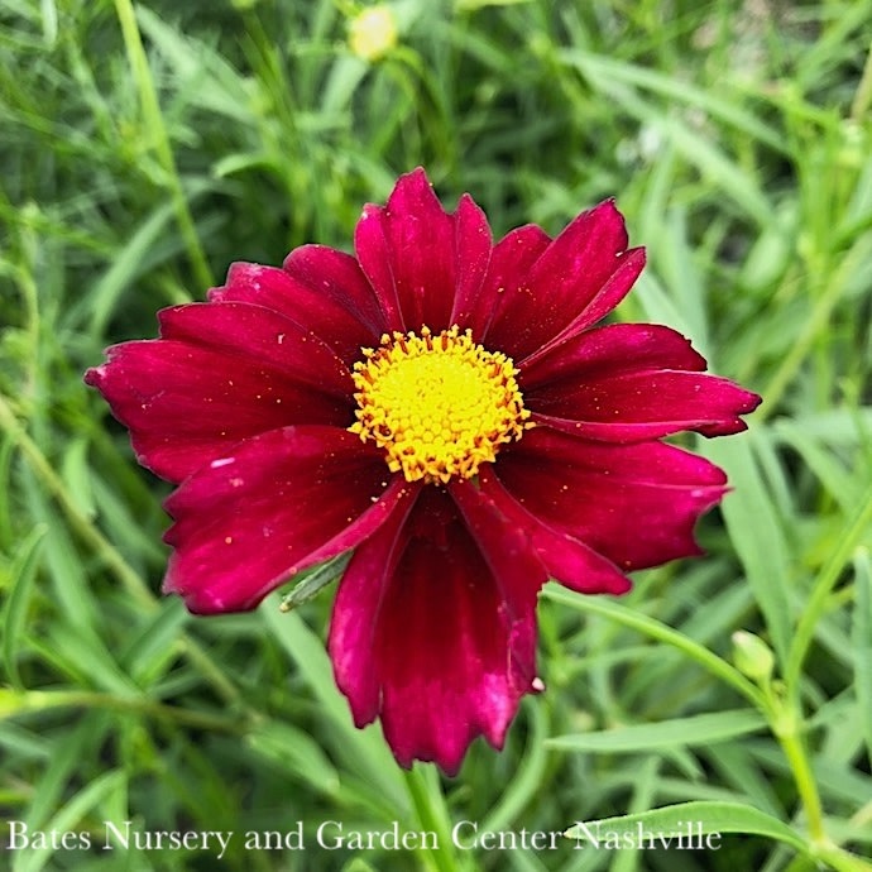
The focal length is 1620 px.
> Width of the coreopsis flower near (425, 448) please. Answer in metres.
0.044
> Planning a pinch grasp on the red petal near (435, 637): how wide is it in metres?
0.014
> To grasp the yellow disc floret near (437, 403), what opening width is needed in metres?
0.012
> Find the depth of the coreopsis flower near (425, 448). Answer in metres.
0.118
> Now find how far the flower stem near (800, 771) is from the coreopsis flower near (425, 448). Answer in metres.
0.041
